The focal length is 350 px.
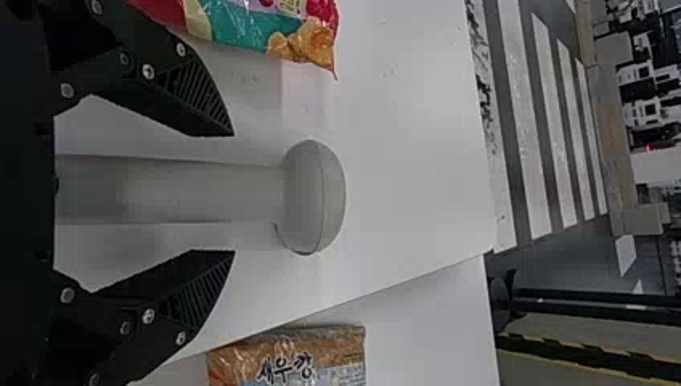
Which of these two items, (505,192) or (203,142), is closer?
(203,142)

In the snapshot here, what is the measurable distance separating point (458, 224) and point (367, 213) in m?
0.164

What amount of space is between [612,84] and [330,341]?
783.4 centimetres

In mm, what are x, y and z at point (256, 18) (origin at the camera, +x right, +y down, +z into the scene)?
(-57, -110, 220)

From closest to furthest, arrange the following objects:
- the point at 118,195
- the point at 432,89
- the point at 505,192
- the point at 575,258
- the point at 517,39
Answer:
the point at 118,195 → the point at 432,89 → the point at 505,192 → the point at 517,39 → the point at 575,258

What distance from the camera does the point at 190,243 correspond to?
209 millimetres

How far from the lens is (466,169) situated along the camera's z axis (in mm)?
463

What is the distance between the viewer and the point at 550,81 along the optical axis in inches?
147.37

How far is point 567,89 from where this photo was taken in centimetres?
431.4

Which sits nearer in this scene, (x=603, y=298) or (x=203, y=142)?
(x=203, y=142)

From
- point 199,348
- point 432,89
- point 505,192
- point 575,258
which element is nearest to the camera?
point 199,348

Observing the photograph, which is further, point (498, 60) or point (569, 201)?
point (569, 201)

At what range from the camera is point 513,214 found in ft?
8.372

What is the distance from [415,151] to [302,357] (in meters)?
0.234

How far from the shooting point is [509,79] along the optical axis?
285.4 cm

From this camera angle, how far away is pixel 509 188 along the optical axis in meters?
2.563

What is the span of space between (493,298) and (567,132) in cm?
291.9

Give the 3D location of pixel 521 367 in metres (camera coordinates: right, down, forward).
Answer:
(1.015, 1.020, 2.005)

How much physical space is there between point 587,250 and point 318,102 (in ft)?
15.326

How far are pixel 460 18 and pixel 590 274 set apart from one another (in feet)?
14.722

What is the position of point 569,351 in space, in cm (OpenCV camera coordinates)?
(74.4, 53.3, 115.1)

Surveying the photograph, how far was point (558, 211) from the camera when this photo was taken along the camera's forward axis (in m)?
3.368

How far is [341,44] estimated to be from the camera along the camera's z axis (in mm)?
323
